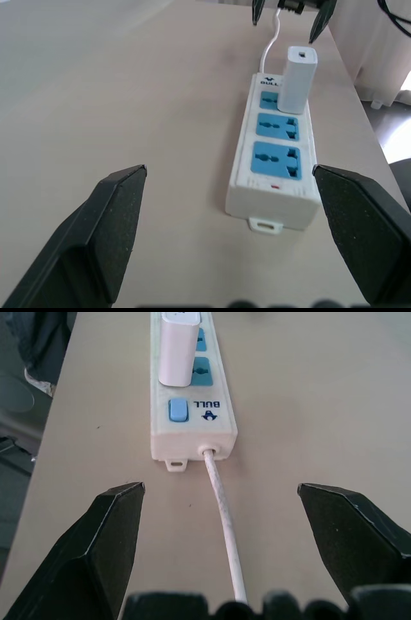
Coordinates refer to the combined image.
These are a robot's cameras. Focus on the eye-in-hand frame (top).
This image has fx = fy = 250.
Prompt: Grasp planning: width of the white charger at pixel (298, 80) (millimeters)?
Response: I'd estimate 22 mm.

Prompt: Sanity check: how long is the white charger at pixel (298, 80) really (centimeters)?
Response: It measures roughly 5.5 cm.

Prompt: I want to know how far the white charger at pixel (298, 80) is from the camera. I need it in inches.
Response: The camera is 7.9 in from the white charger at pixel (298, 80).

